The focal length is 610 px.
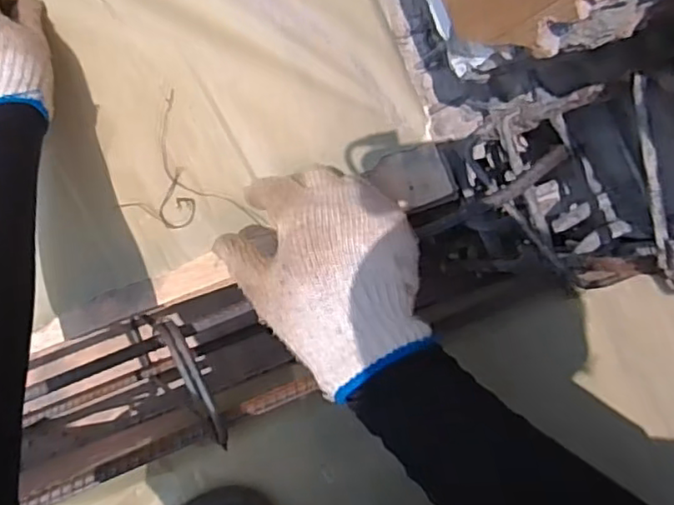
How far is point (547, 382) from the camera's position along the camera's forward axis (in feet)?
1.980

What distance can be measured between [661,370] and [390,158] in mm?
305

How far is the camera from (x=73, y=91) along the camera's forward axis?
48.4 cm

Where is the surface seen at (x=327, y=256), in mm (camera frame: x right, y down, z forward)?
(-8, 1, 371)

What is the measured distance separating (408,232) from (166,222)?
0.207 meters

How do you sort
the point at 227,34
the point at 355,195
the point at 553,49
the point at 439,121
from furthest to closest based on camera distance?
1. the point at 439,121
2. the point at 227,34
3. the point at 355,195
4. the point at 553,49

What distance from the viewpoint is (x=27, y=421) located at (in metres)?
0.672

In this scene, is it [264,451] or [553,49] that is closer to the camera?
[553,49]

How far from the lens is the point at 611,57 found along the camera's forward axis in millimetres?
494

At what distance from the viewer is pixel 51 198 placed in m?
0.474

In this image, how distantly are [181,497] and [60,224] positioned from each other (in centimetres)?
24.7

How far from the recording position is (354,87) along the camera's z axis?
21.35 inches

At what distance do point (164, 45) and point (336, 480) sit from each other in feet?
1.310

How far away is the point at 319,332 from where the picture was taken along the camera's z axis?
0.368 meters

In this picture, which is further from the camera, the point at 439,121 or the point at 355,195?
the point at 439,121

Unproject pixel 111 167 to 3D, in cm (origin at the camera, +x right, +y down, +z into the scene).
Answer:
(-19.3, -7.3, 49.1)

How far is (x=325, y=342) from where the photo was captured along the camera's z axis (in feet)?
1.203

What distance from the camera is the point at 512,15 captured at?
0.331 meters

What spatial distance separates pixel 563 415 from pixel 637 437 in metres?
0.069

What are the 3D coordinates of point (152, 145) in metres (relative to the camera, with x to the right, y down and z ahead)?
(-0.159, -0.093, 0.499)

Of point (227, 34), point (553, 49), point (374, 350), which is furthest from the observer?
point (227, 34)

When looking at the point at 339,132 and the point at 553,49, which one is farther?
the point at 339,132

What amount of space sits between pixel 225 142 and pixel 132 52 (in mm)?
115
